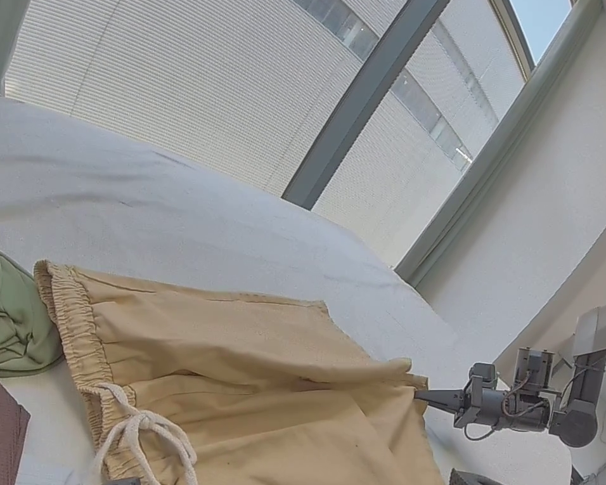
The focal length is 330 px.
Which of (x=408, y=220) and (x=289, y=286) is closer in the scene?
(x=289, y=286)

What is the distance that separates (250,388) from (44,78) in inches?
46.54

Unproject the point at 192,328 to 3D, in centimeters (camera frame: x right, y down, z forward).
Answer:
(-9.7, 7.3, 27.1)

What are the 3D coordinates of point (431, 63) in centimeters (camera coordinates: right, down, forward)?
(64.1, -92.9, 156.4)

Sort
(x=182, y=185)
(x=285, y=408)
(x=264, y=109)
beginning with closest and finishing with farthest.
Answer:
1. (x=285, y=408)
2. (x=182, y=185)
3. (x=264, y=109)

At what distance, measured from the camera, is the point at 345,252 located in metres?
1.22

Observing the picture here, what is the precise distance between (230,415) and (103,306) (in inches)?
5.65

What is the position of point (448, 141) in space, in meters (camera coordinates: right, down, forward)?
(0.866, -0.633, 1.910)

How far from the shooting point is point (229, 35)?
3.761 feet

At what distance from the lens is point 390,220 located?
2010mm

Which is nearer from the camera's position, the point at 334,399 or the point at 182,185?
the point at 334,399

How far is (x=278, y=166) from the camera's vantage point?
1.57 m

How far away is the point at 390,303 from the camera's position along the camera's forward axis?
961mm

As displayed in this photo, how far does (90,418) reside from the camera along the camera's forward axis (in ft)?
0.61

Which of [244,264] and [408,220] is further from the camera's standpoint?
[408,220]

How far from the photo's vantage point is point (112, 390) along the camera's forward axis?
0.19m

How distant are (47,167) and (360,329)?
0.67m

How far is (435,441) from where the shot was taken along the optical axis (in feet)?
1.39

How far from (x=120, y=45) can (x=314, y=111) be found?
2.811ft

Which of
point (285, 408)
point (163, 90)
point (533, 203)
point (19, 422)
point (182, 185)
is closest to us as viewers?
point (19, 422)

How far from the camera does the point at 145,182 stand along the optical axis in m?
0.70

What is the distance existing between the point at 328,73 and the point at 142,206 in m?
1.19

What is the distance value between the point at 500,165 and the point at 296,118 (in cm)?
137.7
